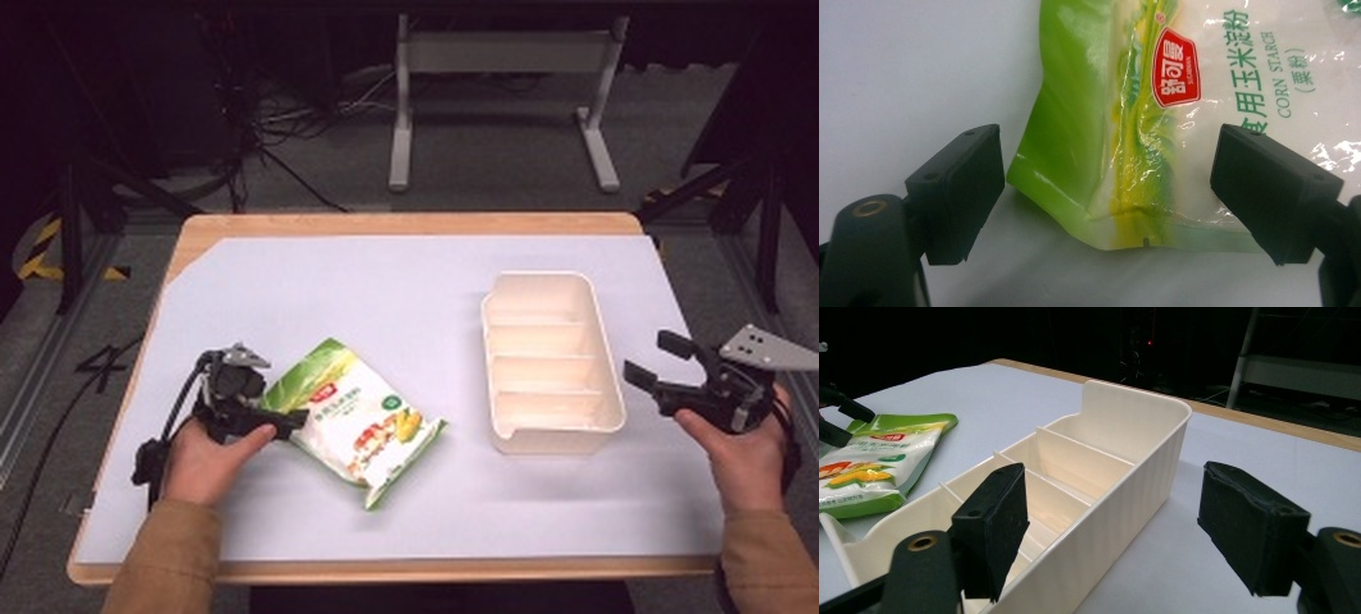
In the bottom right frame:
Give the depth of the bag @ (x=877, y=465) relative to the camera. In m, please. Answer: Roughly 0.281 meters.
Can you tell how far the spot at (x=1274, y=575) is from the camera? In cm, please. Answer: Roughly 6.9 centimeters.
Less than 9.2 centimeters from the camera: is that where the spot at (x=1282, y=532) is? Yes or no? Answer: Yes.
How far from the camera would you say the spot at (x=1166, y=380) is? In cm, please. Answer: Roughly 218.2 centimeters.
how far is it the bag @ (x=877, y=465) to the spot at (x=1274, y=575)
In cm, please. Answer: Roughly 33.8 centimeters.
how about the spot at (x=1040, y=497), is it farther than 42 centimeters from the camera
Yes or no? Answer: No.
